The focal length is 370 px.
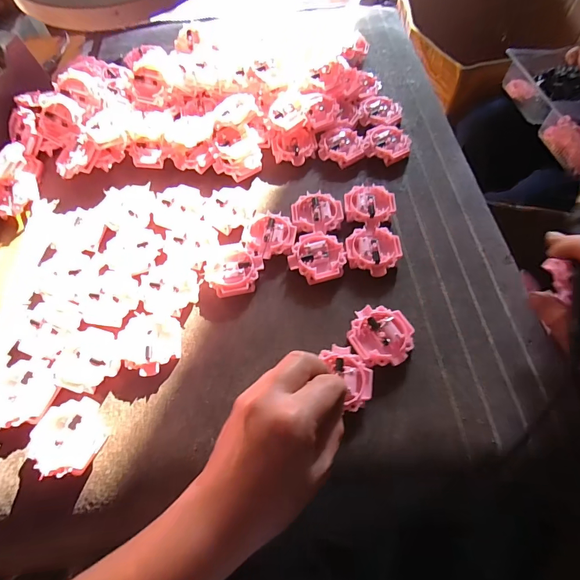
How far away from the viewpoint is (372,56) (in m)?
0.541

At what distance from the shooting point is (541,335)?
1.055 feet

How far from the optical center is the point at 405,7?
0.943m

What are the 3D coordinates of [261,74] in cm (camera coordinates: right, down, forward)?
(-3.4, -25.8, 44.5)

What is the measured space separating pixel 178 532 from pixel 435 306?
270 mm

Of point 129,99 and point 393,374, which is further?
point 129,99

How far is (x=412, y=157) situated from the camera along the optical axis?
441mm

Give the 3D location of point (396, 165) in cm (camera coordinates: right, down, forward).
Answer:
(12.3, -14.4, 43.2)

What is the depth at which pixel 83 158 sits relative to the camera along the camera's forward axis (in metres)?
0.423

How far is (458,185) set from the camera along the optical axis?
1.364 ft

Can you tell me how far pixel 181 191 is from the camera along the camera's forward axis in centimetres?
40.7

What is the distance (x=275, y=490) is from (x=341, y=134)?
1.249ft

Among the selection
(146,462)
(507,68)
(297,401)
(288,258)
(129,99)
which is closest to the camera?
(297,401)

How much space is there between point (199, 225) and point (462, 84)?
752mm

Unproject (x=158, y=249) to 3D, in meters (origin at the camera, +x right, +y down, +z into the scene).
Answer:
(-0.132, -0.041, 0.375)

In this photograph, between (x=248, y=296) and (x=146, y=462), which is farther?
(x=248, y=296)

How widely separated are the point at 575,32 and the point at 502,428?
1142 millimetres

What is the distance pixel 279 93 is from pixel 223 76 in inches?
3.06

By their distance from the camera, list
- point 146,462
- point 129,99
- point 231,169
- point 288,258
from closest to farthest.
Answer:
1. point 146,462
2. point 288,258
3. point 231,169
4. point 129,99

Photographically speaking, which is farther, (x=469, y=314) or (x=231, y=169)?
(x=231, y=169)

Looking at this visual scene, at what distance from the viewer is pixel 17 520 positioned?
28.2 centimetres

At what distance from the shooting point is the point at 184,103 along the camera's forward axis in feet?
1.607

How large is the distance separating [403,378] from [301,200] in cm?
20.5
